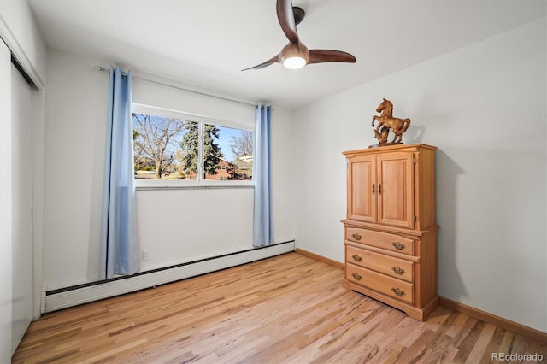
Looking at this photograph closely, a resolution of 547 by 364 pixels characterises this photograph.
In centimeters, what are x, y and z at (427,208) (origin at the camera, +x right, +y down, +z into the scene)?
(150, 26, 225)

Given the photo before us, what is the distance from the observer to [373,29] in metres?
1.93

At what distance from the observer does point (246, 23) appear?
6.12 feet

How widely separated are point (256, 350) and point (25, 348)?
169 centimetres

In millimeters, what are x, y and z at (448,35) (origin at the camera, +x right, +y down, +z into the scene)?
(1510, -1266, 2004)

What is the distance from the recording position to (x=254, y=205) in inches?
142

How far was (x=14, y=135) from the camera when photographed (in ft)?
5.37

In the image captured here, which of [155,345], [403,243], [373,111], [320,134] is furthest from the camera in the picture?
[320,134]

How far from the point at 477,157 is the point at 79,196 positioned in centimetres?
384

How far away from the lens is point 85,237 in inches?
92.6

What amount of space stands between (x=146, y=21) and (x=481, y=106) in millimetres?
2966

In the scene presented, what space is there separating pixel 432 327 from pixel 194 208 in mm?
2772

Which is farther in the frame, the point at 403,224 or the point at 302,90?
the point at 302,90

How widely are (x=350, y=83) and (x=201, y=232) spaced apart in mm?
2777

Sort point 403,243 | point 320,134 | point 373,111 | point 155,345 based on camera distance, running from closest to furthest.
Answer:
1. point 155,345
2. point 403,243
3. point 373,111
4. point 320,134

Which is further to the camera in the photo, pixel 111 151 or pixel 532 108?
pixel 111 151

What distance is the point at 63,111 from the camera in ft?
7.43

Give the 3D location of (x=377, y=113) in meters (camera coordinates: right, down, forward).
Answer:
(1.29, -0.86, 2.88)

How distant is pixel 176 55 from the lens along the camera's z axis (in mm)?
2344

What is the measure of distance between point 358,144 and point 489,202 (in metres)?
1.46

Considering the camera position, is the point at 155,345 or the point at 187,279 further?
the point at 187,279

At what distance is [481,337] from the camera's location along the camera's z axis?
1.85 metres

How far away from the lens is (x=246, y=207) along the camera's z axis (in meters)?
3.54
